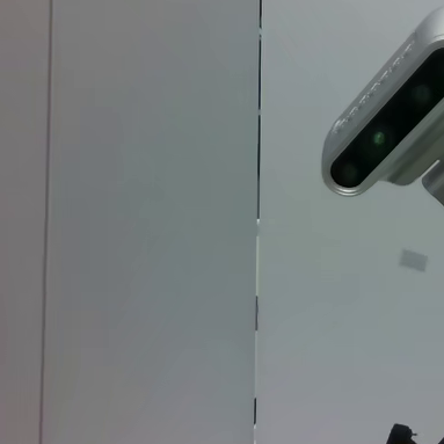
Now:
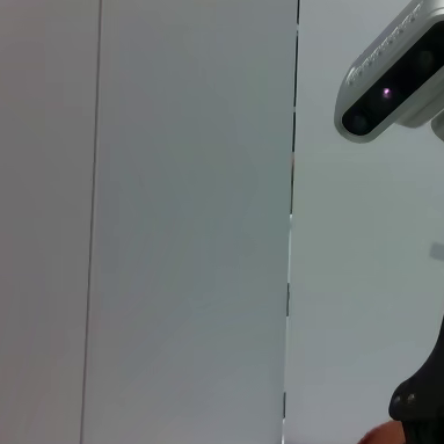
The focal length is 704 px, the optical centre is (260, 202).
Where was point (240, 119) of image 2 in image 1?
[203, 128]
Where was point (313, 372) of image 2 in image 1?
[285, 387]
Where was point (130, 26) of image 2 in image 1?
[83, 32]
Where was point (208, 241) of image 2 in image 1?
[172, 257]
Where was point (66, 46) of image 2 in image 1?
[13, 56]
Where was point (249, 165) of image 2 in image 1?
[214, 175]
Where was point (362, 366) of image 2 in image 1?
[335, 379]
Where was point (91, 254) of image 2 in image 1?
[46, 278]
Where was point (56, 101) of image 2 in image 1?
[3, 115]
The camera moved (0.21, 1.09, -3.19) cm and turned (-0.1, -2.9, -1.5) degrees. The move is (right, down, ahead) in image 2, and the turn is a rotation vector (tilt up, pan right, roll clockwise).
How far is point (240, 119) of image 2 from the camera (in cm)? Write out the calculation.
In image 1: (203, 128)
Lens distortion: small
Corrected for the turn = (203, 128) rotated by (0.1, 2.9, 1.5) degrees = (241, 126)
Disparity in y = 126 - 119 = 7 px, too small to triangulate
Depth ≈ 82.1 cm
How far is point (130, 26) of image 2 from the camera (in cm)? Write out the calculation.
In image 1: (83, 32)
Lens distortion: small
Corrected for the turn = (83, 32) rotated by (0.1, 2.9, 1.5) degrees = (125, 29)
Disparity in x = 125 - 130 = -5 px, too small to triangulate
Depth ≈ 63.6 cm
